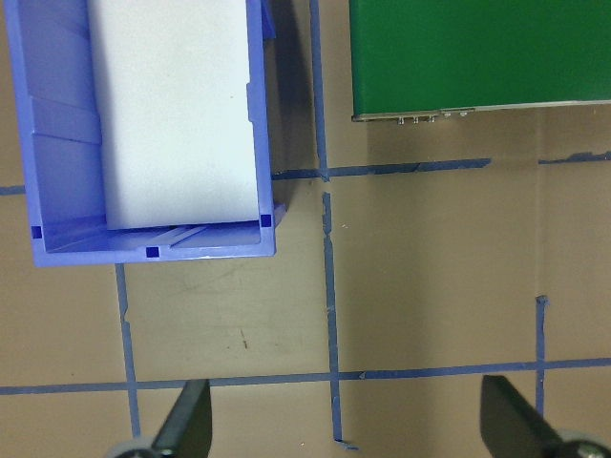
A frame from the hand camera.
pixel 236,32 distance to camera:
439 mm
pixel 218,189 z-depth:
455 mm
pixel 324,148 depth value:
483 mm
